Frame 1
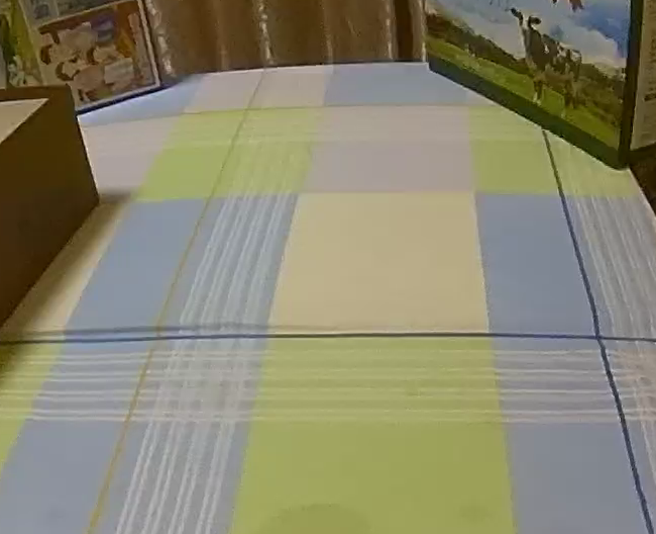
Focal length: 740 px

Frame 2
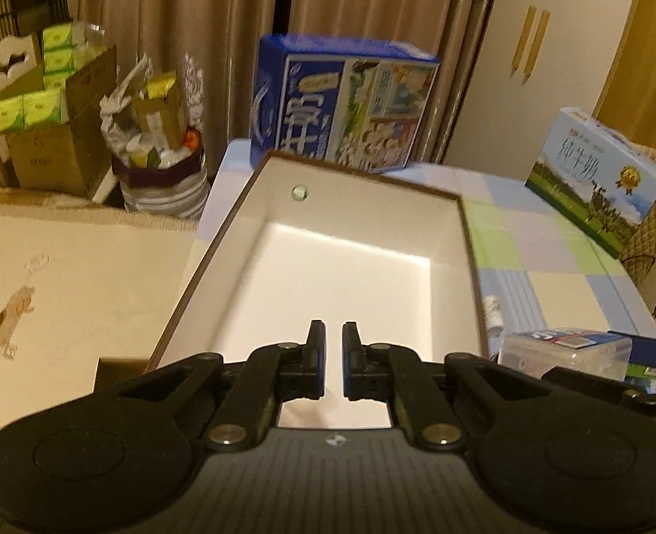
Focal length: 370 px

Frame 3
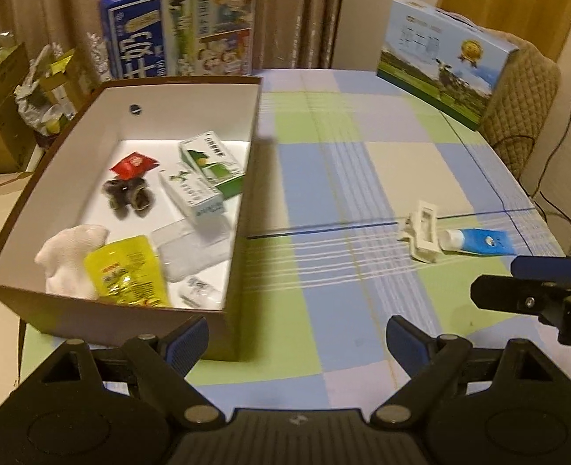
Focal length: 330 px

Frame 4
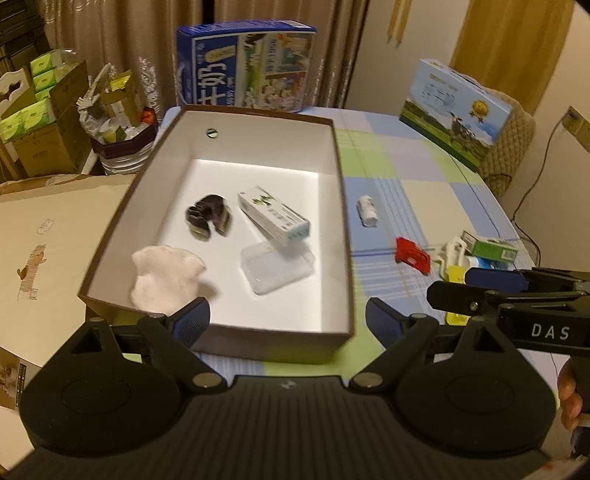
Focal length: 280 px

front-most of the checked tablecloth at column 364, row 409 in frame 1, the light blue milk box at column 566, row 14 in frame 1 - The checked tablecloth
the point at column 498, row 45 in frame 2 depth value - 1.024 meters
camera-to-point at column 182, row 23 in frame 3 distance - 0.453 meters
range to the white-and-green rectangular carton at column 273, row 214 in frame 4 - 0.353 meters
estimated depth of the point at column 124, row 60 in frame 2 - 1.229 meters
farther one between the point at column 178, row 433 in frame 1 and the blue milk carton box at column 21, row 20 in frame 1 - The blue milk carton box at column 21, row 20 in frame 1
